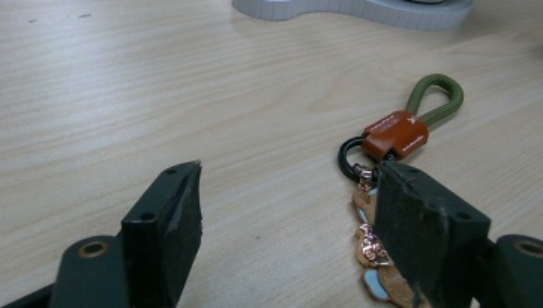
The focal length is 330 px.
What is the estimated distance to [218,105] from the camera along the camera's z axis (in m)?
0.19

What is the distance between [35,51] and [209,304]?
187 millimetres

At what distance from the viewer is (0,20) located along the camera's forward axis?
21.2cm

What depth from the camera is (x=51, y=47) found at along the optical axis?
200 mm

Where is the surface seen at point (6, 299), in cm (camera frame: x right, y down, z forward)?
(-8.8, 4.8, 10.3)

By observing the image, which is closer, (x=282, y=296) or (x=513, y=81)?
(x=282, y=296)

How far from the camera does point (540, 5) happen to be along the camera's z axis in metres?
0.39

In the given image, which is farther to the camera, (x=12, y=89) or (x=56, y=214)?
(x=12, y=89)

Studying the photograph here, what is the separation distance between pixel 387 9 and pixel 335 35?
6.0 centimetres

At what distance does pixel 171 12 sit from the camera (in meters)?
0.25

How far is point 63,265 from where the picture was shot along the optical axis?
6.0cm

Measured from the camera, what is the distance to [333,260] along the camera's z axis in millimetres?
131

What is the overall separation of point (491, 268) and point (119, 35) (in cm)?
23.8

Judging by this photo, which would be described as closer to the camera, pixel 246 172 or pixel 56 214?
pixel 56 214

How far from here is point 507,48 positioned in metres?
0.29

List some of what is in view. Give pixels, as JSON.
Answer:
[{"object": "keyring", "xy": [396, 134]}]

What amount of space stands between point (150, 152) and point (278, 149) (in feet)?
0.21

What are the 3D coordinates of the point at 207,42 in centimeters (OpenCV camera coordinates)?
(-4.5, -7.8, 23.0)
